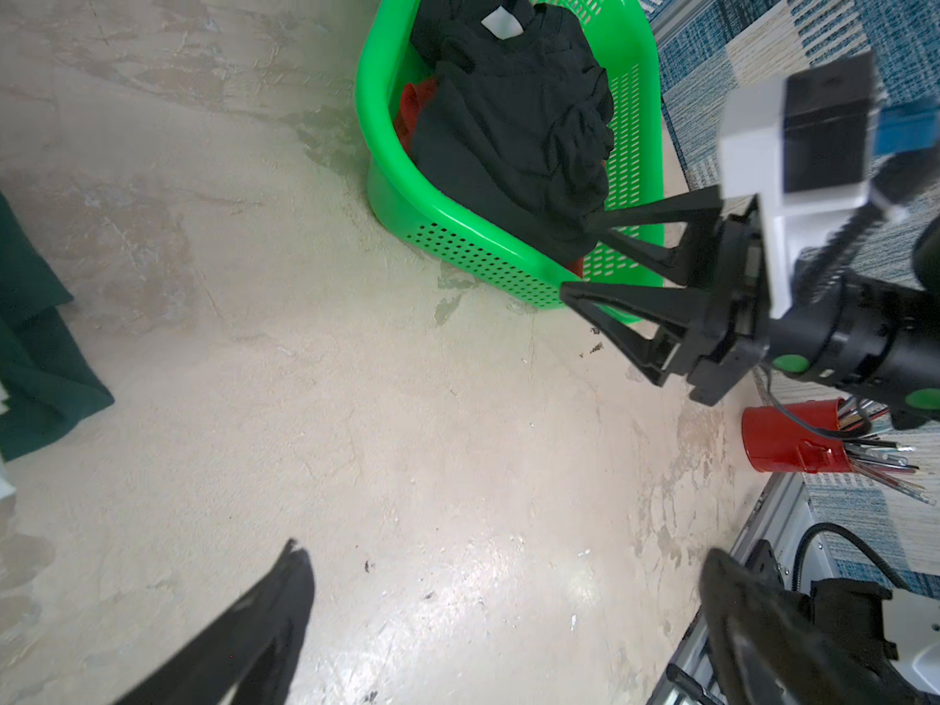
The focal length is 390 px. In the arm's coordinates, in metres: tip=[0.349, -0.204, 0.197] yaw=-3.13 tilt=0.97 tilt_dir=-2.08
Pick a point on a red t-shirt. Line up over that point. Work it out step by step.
Red t-shirt: at (413, 110)
Going straight down, the gripper lands at: (323, 520)
Error right in the picture ≈ 0.014 m
Error up in the picture ≈ 0.259 m
Picture right, in the arm's axes = (cos(yaw), sin(yaw)) = (cos(-3.13), sin(-3.13)) = (-1.000, -0.012)
Picture up, in the arm's axes = (-sin(yaw), cos(yaw)) = (0.012, -1.000)
Move = error right · picture right + error up · picture up = 0.014 · (-1.000, -0.012) + 0.259 · (0.012, -1.000) = (-0.011, -0.259) m
Goal = tip + move = (0.349, -0.204) + (-0.011, -0.259) = (0.338, -0.463) m
Distance to move = √((-0.011)² + (-0.259)²) = 0.259 m
Lined up already (within 0.02 m)? 0.259 ≥ 0.02, so no
